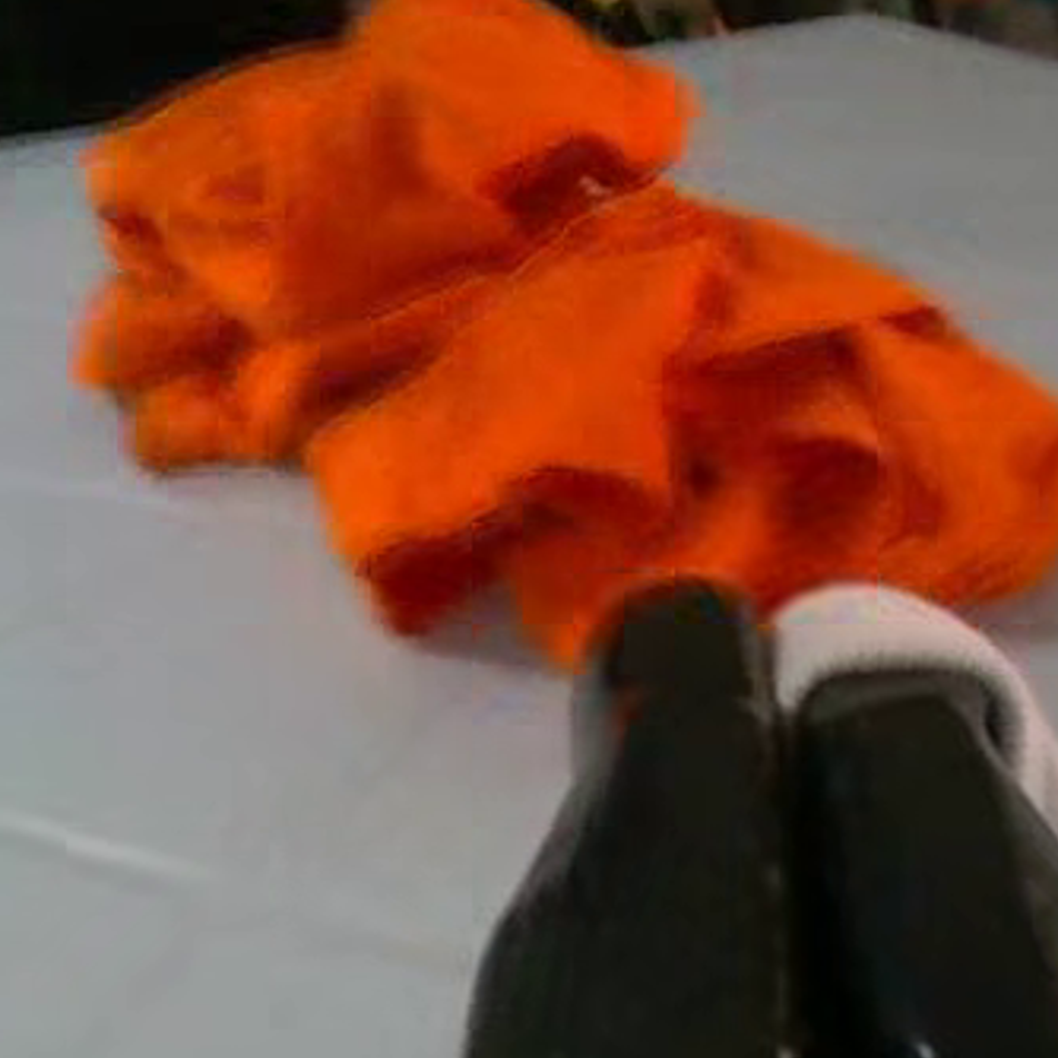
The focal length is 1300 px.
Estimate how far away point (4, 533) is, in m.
0.348
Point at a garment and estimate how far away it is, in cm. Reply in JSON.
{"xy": [410, 274], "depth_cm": 31.6}
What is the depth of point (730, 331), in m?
0.271
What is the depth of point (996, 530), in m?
0.270
